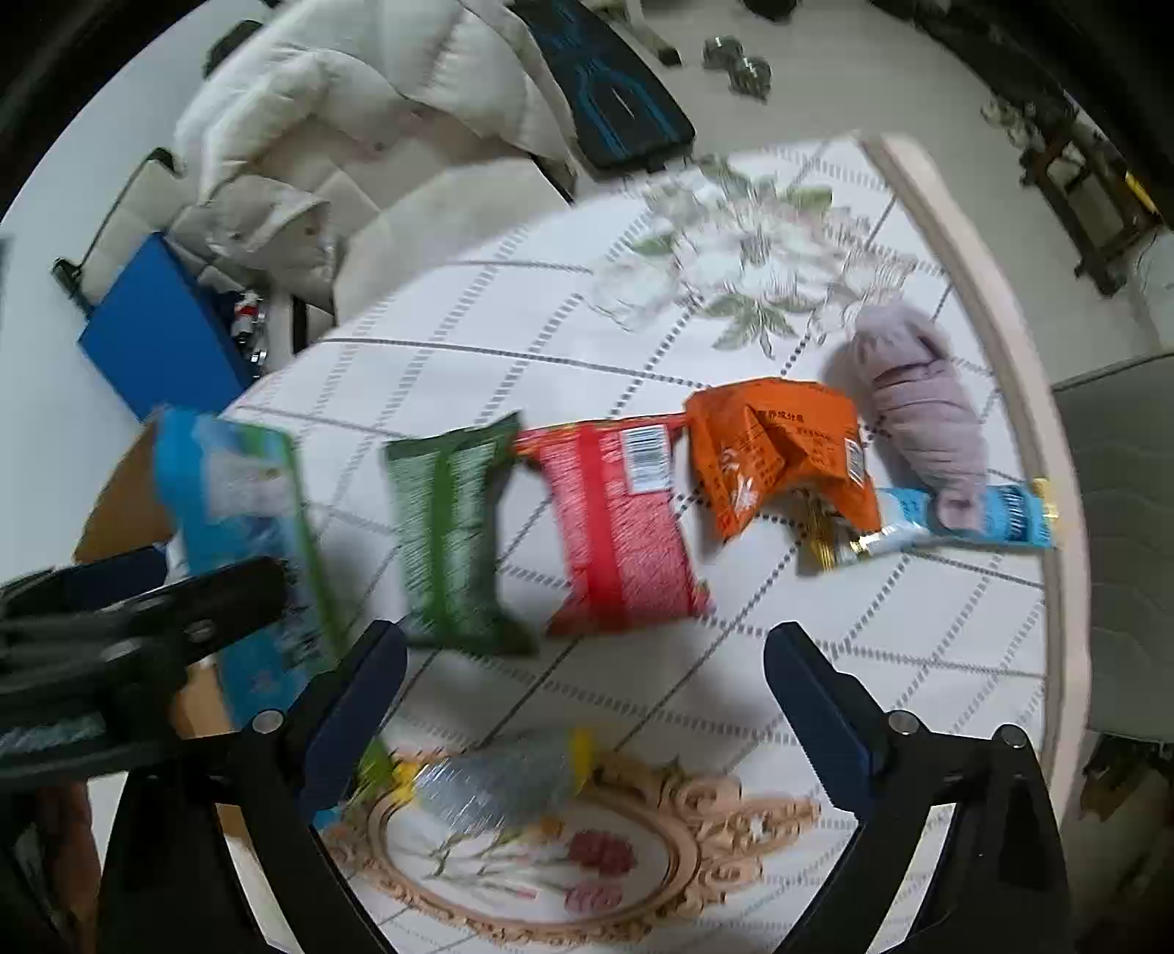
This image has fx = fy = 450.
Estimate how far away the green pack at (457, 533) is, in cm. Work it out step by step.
Physical span: about 10.5 cm
Opposite edges: (450, 432), (467, 651)
Span in pixels = sqrt((467 - 450)^2 + (651 - 432)^2) = 220 px
Distance from the camera = focal length * physical span / span in pixels = 450 * 10.5 / 220 = 21.5 cm
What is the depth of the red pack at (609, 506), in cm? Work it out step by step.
Physical span: about 9.1 cm
Opposite edges: (599, 421), (625, 628)
Span in pixels = sqrt((625 - 599)^2 + (628 - 421)^2) = 209 px
Distance from the camera = focal length * physical span / span in pixels = 450 * 9.1 / 209 = 19.6 cm
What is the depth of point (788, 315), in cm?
20.3
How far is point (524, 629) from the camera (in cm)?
22.1
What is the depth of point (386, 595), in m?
0.247
